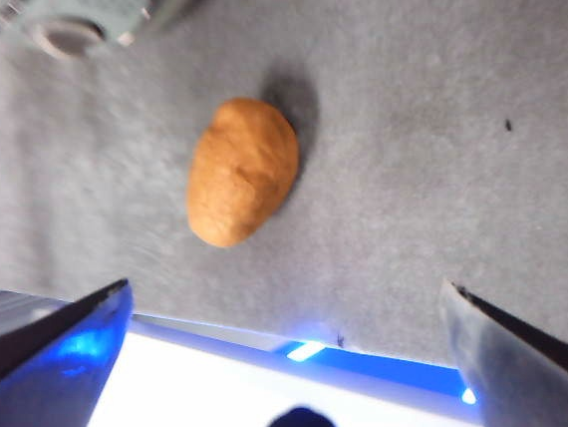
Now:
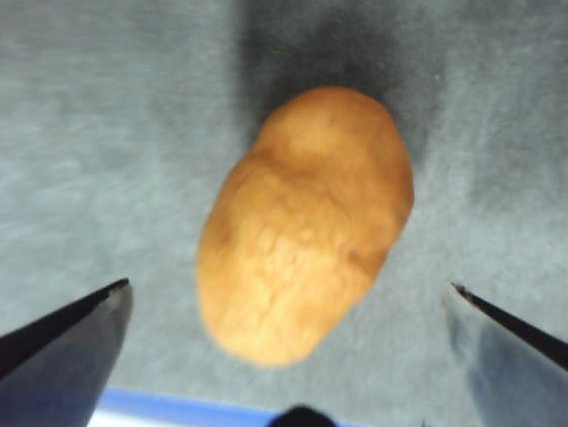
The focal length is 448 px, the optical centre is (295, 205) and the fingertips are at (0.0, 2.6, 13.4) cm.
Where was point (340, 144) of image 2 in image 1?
[233, 117]
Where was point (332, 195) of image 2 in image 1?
[229, 139]
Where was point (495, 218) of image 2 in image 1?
[353, 175]
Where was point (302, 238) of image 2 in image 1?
[215, 160]
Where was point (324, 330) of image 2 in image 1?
[235, 218]
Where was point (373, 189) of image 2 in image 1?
[247, 136]
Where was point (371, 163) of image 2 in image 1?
[246, 124]
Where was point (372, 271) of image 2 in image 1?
[253, 182]
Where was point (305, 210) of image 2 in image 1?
[217, 147]
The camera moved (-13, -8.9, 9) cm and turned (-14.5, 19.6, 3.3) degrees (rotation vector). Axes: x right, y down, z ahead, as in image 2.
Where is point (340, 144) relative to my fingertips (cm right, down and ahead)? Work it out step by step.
In image 1: (233, 117)
Lens distortion: small
With the camera's turn undone = (233, 117) rotated by (14.5, -19.6, -3.3) degrees = (36, -21)
Parallax in x = 36 − 340 = -304 px
Pixels from centre = 36 − 295 = -259 px
Depth = (focal length × move right − pixels from centre × move ahead) / parallax = (448 × (-13) − (-259) × 9) / (-304) = (-5824 − (-2331)) / (-304) = -3493 / (-304) = 11.5 cm
Right of the camera = (x − centre x) × depth / focal length = (340 − 295) × 11.5 / 448 = 1.2 cm
Down from the camera = (y − centre y) × depth / focal length = (144 − 205) × 11.5 / 448 = -1.6 cm
From the fingertips = (right, down, depth) − fingertips = (1.2, -1.6, 11.5) − (0.0, 2.6, 13.4) = (1.2, -4.2, -1.9) cm
Would closing now pinch that exact spot? no
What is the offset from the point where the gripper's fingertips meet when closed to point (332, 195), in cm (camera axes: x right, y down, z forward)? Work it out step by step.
In image 1: (229, 139)
Lens distortion: small
With the camera's turn undone = (229, 139) rotated by (14.5, -19.6, -3.3) degrees = (35, 8)
Parallax in x = 35 − 332 = -297 px
Pixels from centre = 35 − 295 = -260 px
Depth = (focal length × move right − pixels from centre × move ahead) / parallax = (448 × (-13) − (-260) × 9) / (-297) = (-5824 − (-2340)) / (-297) = -3484 / (-297) = 11.7 cm
Right of the camera = (x − centre x) × depth / focal length = (332 − 295) × 11.7 / 448 = 1.0 cm
Down from the camera = (y − centre y) × depth / focal length = (195 − 205) × 11.7 / 448 = -0.3 cm
From the fingertips = (right, down, depth) − fingertips = (1.0, -0.3, 11.7) − (0.0, 2.6, 13.4) = (1.0, -2.9, -1.7) cm
Would closing now pinch that exact spot? no
